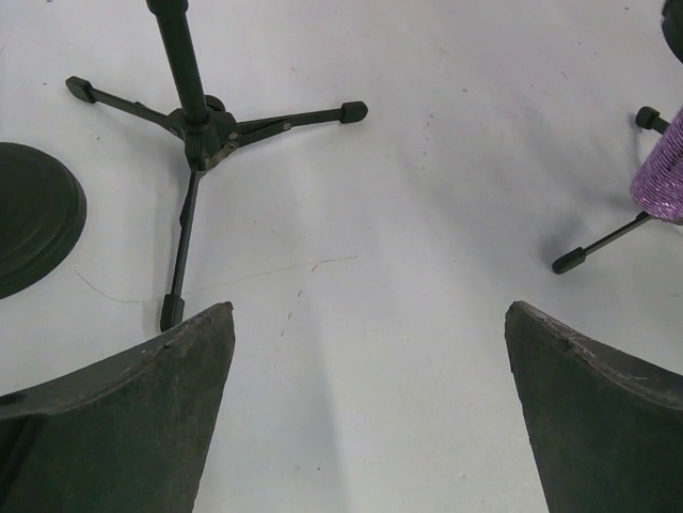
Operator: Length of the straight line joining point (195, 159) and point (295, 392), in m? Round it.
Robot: 0.15 meters
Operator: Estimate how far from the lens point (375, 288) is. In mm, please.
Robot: 286 millimeters
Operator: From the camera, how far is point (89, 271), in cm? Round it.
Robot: 28 centimeters
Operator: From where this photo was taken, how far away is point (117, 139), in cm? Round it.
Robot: 33 centimeters
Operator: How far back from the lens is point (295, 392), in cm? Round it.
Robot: 25 centimeters
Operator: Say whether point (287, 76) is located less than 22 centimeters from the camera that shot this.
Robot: nope
